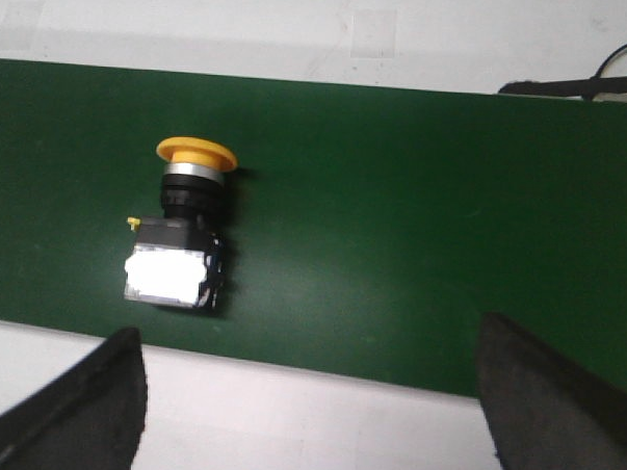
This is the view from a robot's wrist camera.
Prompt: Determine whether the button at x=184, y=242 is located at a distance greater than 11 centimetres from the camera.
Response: yep

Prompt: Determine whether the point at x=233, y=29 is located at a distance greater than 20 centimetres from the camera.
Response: yep

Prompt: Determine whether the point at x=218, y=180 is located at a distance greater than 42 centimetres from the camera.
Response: nope

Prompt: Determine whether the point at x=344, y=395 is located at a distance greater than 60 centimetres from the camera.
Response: nope

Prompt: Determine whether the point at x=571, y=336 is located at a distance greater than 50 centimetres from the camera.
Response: nope

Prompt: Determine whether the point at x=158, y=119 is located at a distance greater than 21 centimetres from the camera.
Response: yep

